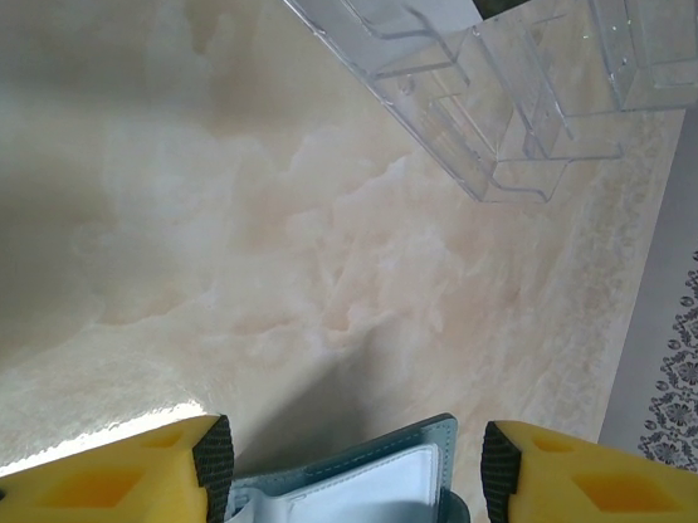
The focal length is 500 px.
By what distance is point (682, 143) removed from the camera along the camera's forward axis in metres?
0.603

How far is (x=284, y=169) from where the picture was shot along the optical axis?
13.8 centimetres

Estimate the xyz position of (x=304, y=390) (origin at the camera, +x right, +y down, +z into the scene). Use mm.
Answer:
(-15, 44, 168)

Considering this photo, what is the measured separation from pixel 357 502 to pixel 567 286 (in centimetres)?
26.4

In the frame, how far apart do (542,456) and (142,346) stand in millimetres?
91

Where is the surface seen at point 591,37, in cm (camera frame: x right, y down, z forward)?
(14.1, -13.0, 28.3)

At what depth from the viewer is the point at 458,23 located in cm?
13.0

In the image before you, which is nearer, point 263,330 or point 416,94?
point 263,330

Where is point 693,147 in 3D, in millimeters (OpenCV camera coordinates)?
(423, -140, 596)

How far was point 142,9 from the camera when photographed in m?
0.100

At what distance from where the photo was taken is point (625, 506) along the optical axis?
0.227ft

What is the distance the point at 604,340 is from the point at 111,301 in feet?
1.677

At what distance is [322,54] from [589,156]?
0.834 feet

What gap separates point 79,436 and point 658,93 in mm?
492

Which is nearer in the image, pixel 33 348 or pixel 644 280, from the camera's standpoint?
pixel 33 348

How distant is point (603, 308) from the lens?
0.469 meters

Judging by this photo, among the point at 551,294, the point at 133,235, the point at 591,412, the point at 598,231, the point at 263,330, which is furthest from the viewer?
the point at 591,412

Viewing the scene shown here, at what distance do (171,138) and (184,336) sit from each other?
49 mm

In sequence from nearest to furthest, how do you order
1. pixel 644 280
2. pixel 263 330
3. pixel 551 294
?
pixel 263 330 < pixel 551 294 < pixel 644 280

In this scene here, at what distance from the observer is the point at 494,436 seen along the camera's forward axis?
0.086 metres

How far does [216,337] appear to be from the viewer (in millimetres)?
135

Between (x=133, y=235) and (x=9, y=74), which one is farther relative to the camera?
(x=133, y=235)

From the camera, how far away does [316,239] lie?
154 millimetres
